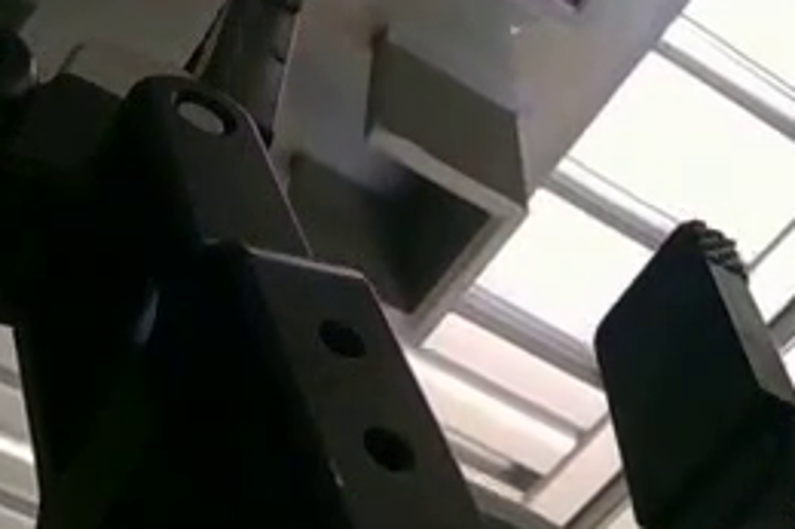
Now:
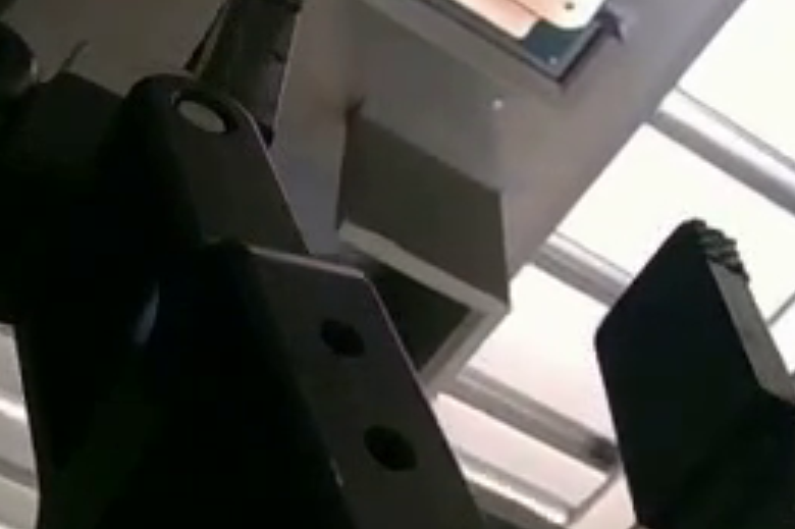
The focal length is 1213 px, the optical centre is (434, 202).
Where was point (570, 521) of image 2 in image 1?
[579, 447]
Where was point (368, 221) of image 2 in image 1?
[397, 128]
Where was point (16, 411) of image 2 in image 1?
hidden
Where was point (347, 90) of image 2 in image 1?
[372, 16]
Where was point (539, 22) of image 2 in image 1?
out of view
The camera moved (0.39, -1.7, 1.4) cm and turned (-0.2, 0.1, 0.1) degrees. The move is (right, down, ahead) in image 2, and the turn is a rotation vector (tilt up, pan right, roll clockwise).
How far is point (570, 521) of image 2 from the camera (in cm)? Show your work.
In image 1: (579, 447)
Lens distortion: small
Without the rotation = (579, 447) rotated by (0.2, -0.1, -0.1) degrees = (577, 442)
Shift in y = 442 − 521 = -79 px
Pixels from centre = 442 − 202 = 240 px
Depth = (focal length × move down − pixels from centre × move ahead) ÷ shift = (1213 × (-1.7) − 240 × 1.4) ÷ (-79) = (-2062.1 − 336) ÷ (-79) = -2398.1 ÷ (-79) = 30.4 cm
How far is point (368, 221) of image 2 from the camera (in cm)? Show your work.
In image 1: (397, 128)
Lens distortion: small
Without the rotation = (397, 128) rotated by (0.2, -0.1, -0.1) degrees = (395, 124)
Shift in y = 124 − 221 = -97 px
Pixels from centre = 124 − 202 = -78 px
Depth = (focal length × move down − pixels from centre × move ahead) ÷ shift = (1213 × (-1.7) − (-78) × 1.4) ÷ (-97) = (-2062.1 − (-109.2)) ÷ (-97) = -1952.9 ÷ (-97) = 20.1 cm
